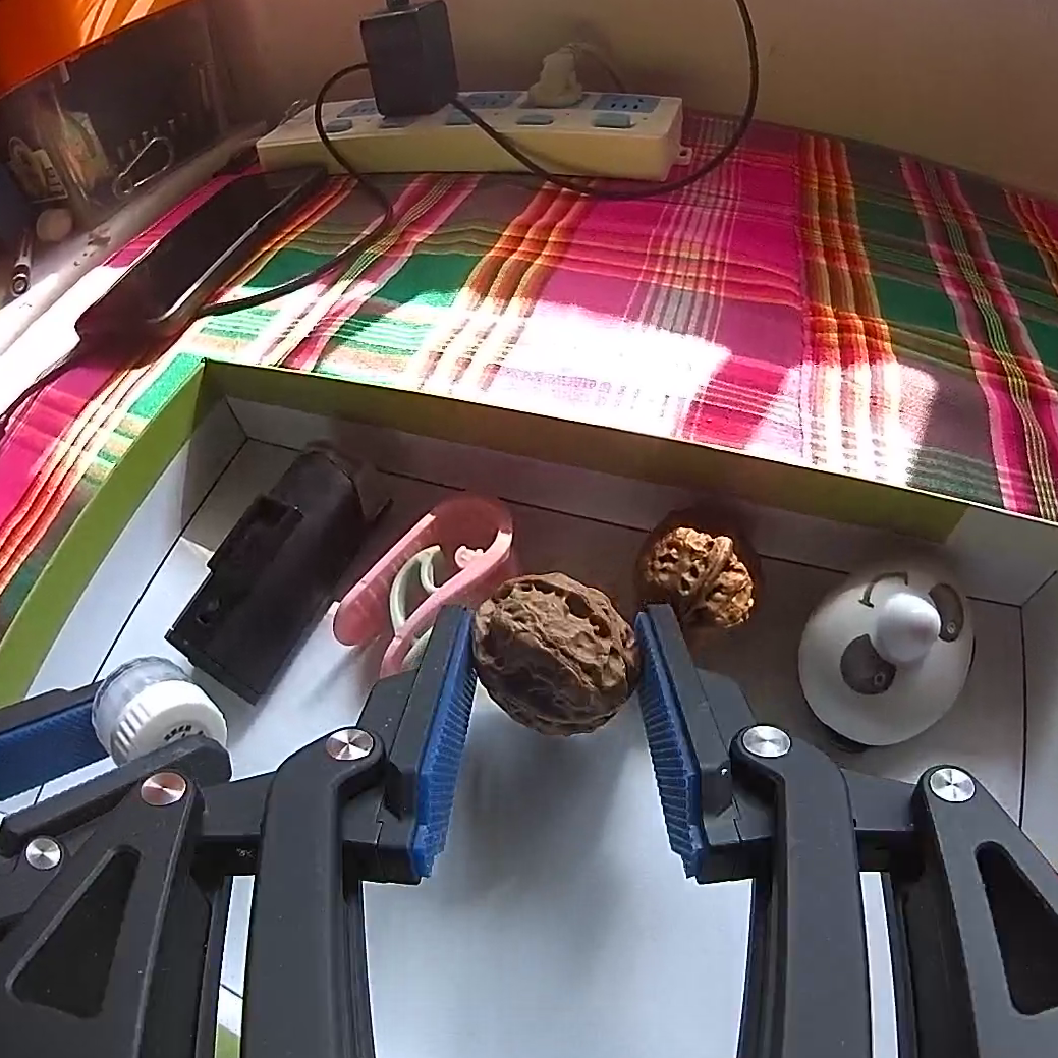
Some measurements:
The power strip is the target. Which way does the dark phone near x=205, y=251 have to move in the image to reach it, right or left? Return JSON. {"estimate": "right"}
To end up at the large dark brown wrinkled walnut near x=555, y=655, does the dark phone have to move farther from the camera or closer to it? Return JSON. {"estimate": "closer"}
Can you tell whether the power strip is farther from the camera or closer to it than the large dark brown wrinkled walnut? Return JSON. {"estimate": "farther"}
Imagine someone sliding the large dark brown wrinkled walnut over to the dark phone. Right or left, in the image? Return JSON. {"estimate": "left"}
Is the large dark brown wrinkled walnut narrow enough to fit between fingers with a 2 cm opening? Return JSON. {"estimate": false}
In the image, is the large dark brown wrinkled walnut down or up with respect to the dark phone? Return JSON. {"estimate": "down"}
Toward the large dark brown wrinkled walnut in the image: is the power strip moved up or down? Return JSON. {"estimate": "down"}
